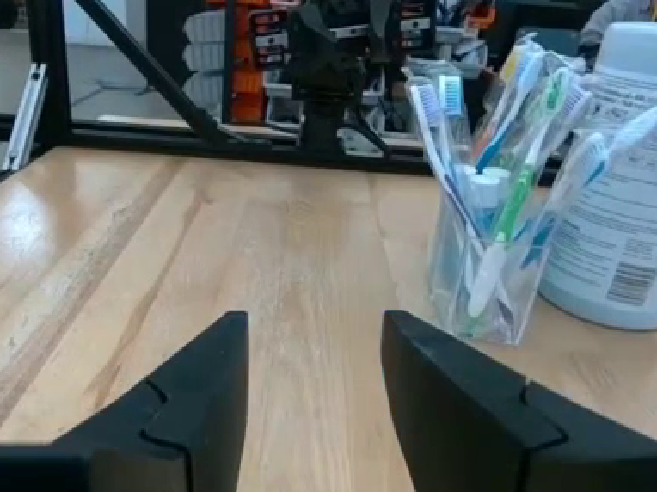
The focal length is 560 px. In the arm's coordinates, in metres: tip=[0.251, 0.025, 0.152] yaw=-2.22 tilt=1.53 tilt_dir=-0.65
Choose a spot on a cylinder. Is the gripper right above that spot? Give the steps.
Cylinder: pixel (638, 226)
Where the gripper would land: below the picture
Gap right in the picture ~ 0.255 m
Gap up in the picture ~ 0.265 m
Picture right, in the arm's axes = (cos(yaw), sin(yaw)) = (cos(-2.22), sin(-2.22)) = (-0.605, -0.797)
Picture up, in the arm's axes = (-sin(yaw), cos(yaw)) = (0.797, -0.605)
Move = gap right * picture right + gap up * picture up = 0.255 * (-0.605, -0.797) + 0.265 * (0.797, -0.605) = (0.057, -0.364) m
Target = tip + move = (0.251, 0.025) + (0.057, -0.364) = (0.308, -0.339) m
Length of the move = sqrt(0.057**2 + (-0.364)**2) = 0.368 m
Lined up (within 0.02 m)? 0.368 >= 0.02, so no
